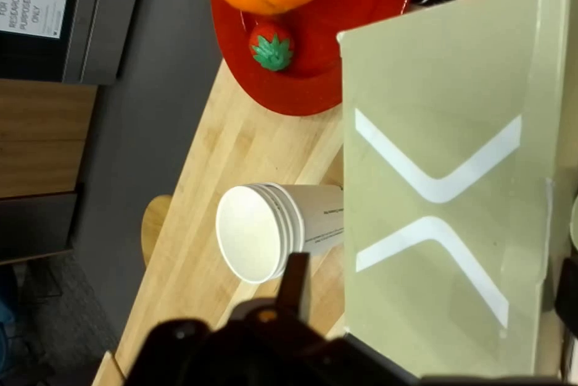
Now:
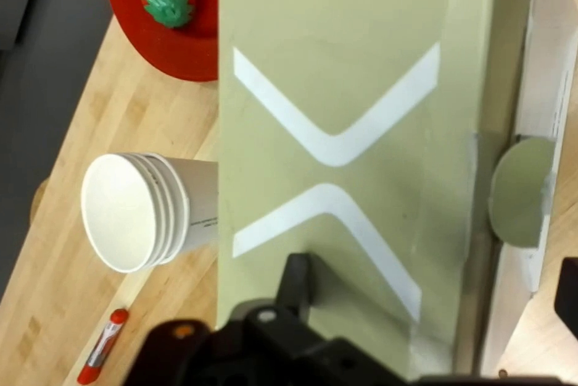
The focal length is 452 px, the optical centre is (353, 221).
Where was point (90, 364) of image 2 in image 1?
hidden
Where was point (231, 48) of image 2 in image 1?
[353, 109]
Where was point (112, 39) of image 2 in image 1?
[221, 81]
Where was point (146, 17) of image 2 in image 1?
[254, 64]
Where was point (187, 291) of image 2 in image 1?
hidden
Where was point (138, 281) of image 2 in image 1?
[250, 290]
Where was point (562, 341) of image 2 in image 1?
out of view
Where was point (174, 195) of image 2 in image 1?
[292, 217]
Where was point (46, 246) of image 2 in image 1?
[169, 261]
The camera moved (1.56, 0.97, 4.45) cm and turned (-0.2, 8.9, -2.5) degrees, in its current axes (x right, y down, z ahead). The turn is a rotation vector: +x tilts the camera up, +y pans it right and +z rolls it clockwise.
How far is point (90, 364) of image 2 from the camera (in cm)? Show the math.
Match in image 1: hidden, so can't triangulate
Depth: about 54.2 cm
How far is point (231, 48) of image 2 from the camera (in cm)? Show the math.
Match in image 1: (353, 109)
Lens distortion: small
Corrected for the turn = (353, 109) rotated by (0.2, -8.9, 2.5) degrees = (287, 105)
Parallax in y = 105 - 48 = 57 px
Pixels from centre = 105 - 221 = -116 px
Depth = (focal length * move down - pixels from centre * move ahead) / parallax = (452 * 0.97 - (-116) * 4.45) / 57 = (438.44 - (-516.2)) / 57 = 954.64 / 57 = 16.7 cm
